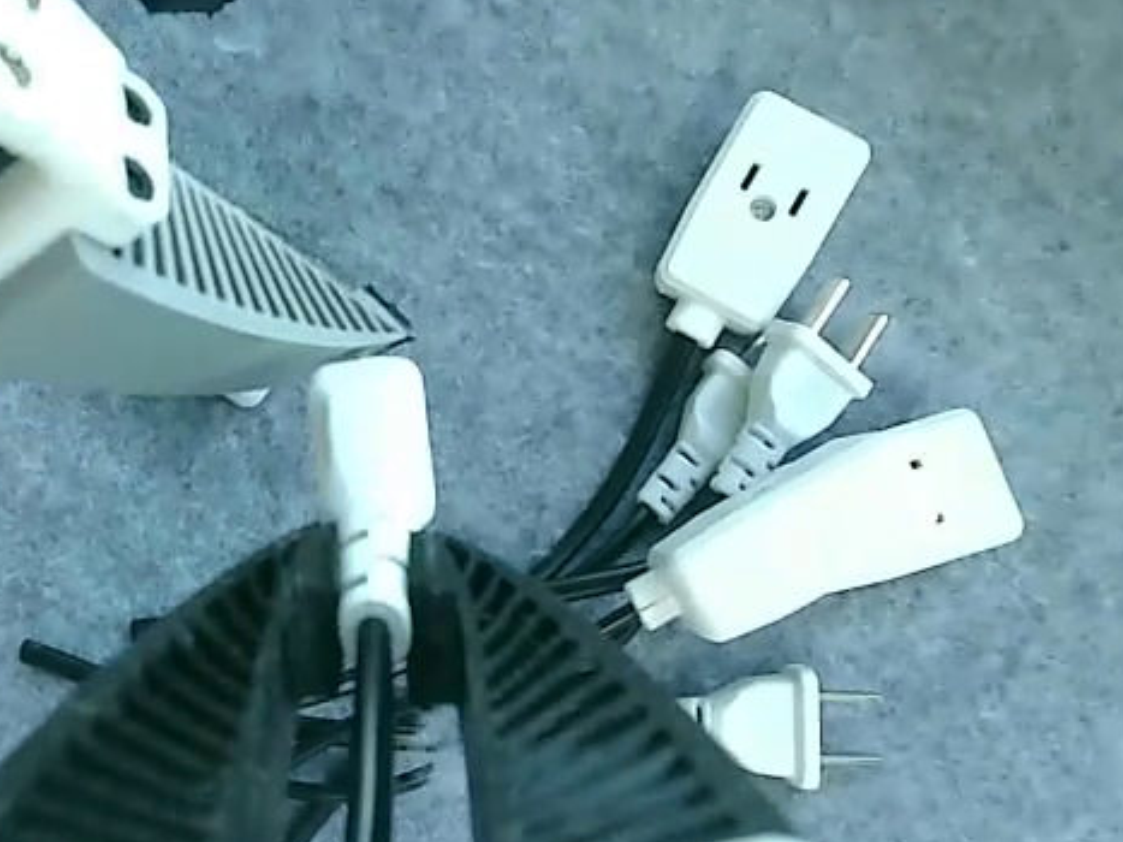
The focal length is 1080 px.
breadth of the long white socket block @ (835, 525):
2.4 centimeters
